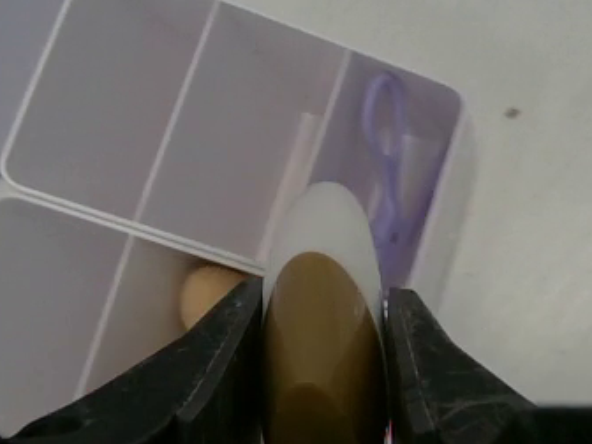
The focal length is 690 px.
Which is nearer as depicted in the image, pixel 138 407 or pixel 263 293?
pixel 138 407

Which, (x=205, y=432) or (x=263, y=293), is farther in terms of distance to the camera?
(x=263, y=293)

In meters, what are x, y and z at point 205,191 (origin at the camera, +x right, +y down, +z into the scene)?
(-0.038, -0.013, 0.297)

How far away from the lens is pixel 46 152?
0.27 metres

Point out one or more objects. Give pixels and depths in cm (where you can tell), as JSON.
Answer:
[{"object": "beige sponge", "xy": [212, 298]}, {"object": "white four-compartment box", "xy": [157, 96], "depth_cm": 31.8}]

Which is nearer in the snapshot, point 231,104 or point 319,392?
point 319,392

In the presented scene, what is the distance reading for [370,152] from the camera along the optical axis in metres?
0.29

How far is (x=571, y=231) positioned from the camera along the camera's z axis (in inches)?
12.42

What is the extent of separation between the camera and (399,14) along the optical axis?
1.208 ft

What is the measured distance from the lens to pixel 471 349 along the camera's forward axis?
0.32 meters

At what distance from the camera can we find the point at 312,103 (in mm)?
348

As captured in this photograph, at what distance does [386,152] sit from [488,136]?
0.08 m

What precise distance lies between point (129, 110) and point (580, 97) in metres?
0.21

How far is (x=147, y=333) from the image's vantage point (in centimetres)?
28.5

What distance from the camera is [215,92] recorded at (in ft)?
0.93

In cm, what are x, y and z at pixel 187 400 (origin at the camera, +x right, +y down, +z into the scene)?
(-1.3, 2.2, 8.6)

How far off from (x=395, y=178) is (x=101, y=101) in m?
0.13

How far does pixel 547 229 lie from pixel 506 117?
6.0 centimetres
